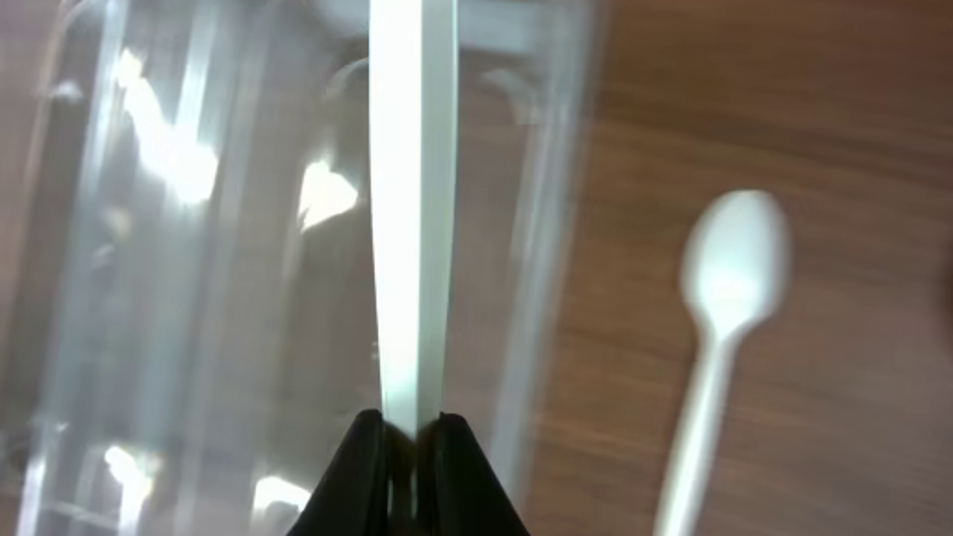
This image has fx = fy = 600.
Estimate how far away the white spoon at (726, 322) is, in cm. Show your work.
Physical span ≈ 14.1 cm
Endpoints: (701, 502), (745, 192)
Span in the image = sqrt((745 - 701)^2 + (502 - 192)^2) = 313 px
Depth = focal length * physical span / span in the image = 600 * 14.1 / 313 = 27.0 cm
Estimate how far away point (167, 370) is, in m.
0.32
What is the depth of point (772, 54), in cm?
26.6
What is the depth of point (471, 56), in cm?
29.1
